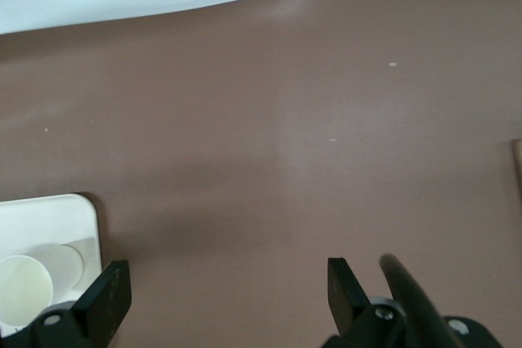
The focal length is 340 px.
- Own-frame vertical TCP shift toward the cup seen at (22, 285): down
- the cup seen at (22, 285) left or right of hand: left
- gripper advance to level with the cup seen at (22, 285): 0.202 metres
